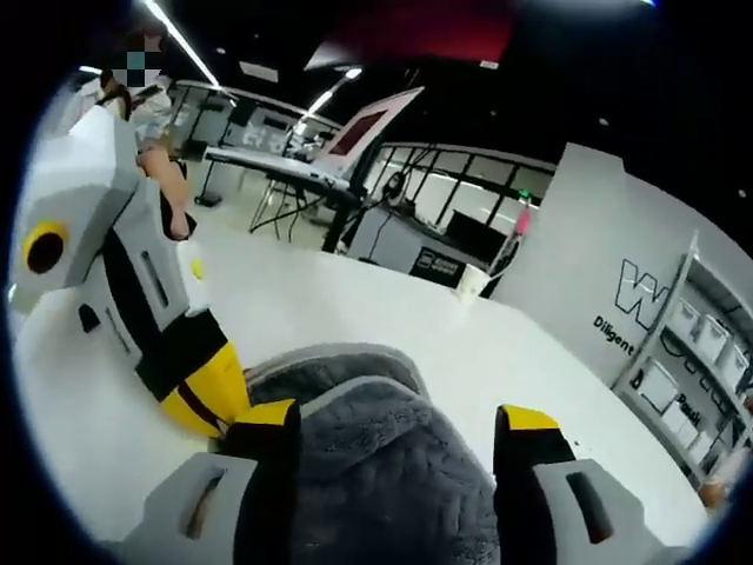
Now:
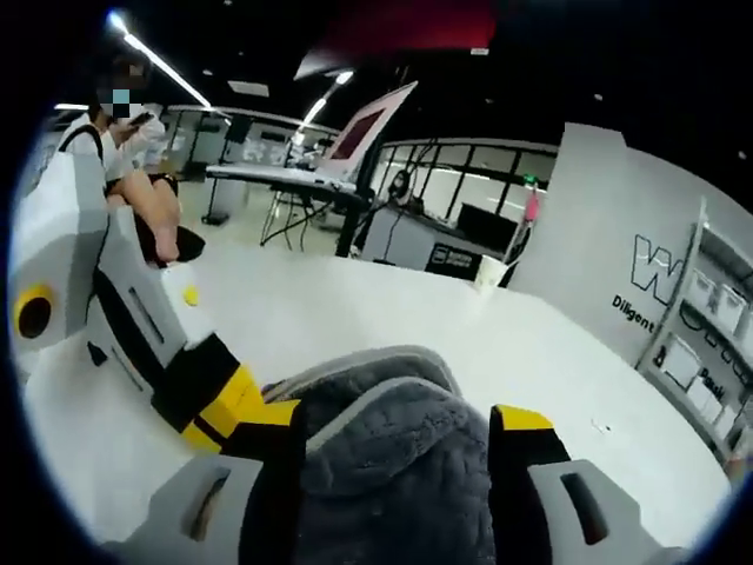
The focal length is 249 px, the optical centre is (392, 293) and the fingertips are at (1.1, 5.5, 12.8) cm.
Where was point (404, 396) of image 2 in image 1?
[372, 392]
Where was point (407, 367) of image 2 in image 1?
[378, 366]
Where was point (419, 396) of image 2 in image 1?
[386, 394]
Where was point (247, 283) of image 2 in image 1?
[235, 268]
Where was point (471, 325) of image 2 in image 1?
[450, 333]
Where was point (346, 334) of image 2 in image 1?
[324, 327]
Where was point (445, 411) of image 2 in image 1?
[409, 409]
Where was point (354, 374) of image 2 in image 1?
[324, 364]
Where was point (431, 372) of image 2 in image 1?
[400, 373]
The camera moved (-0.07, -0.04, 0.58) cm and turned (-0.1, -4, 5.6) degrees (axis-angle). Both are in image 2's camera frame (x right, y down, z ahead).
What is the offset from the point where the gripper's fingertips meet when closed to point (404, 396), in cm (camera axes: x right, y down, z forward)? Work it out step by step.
Same point in image 1: (372, 392)
Lens distortion: small
Without the rotation = (372, 392) rotated by (0.1, 4, -5.6) degrees = (399, 392)
Shift in x = 399 - 404 = -5 px, too small to triangulate
Depth ≈ 13.9 cm
Right of the camera ≈ 0.7 cm
Down from the camera ≈ 6.1 cm
From the fingertips = (right, down, depth) - fingertips = (0.7, 6.1, 13.9) - (1.1, 5.5, 12.8) = (-0.4, 0.6, 1.1) cm
Between the fingers? maybe
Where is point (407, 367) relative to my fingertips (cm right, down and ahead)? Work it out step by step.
Same point in image 1: (378, 366)
Lens distortion: small
Without the rotation = (378, 366) rotated by (0.1, 4, -5.6) degrees = (403, 366)
Shift in x = 403 - 407 = -4 px, too small to triangulate
Depth ≈ 16.8 cm
Right of the camera ≈ 1.1 cm
Down from the camera ≈ 5.2 cm
From the fingertips = (right, down, depth) - fingertips = (1.1, 5.2, 16.8) - (1.1, 5.5, 12.8) = (0.0, -0.3, 4.0) cm
Between the fingers? no
